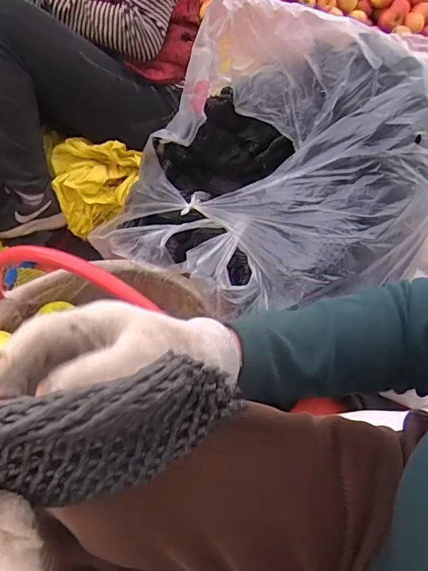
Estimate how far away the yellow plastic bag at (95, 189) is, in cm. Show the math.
Edges: (82, 139), (82, 239)
Actual size ~ 21.5 cm
Size in pixels = 239 - 139 = 100 px
Focal length ~ 460 px
Distance = focal length * actual size / size in pixels = 460 * 21.5 / 100 = 98.9 cm
